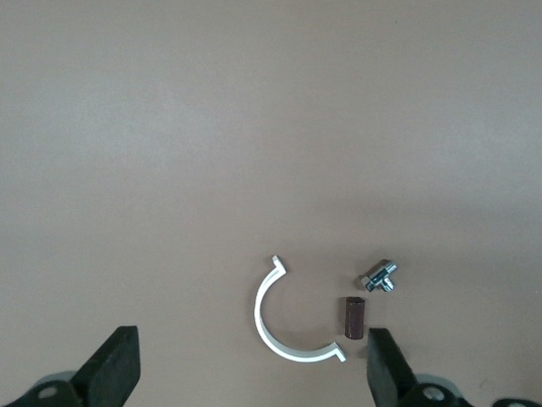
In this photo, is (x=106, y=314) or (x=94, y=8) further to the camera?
(x=106, y=314)

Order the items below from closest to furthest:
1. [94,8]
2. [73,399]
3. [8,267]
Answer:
1. [73,399]
2. [94,8]
3. [8,267]

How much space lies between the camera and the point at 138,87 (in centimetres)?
59.0

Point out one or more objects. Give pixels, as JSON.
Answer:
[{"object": "white half-ring clamp", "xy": [269, 340]}]

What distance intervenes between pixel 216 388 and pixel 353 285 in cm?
28.3

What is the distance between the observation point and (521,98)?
1.944 feet

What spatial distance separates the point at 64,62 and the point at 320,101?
38.9 cm

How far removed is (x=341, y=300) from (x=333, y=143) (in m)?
0.25

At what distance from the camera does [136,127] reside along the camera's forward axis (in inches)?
23.52

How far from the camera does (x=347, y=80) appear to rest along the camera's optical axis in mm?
589

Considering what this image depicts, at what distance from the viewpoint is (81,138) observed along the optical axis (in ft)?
1.97

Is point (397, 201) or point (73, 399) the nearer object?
point (73, 399)

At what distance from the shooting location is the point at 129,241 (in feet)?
2.02

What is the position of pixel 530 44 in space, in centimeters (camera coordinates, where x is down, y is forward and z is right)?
(-24.2, 58.3, 39.5)

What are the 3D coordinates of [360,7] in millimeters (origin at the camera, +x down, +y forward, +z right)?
(-292, 577, 134)

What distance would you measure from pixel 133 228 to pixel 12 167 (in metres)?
0.21

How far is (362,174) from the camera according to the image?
23.86 inches

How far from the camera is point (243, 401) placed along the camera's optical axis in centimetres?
64.7
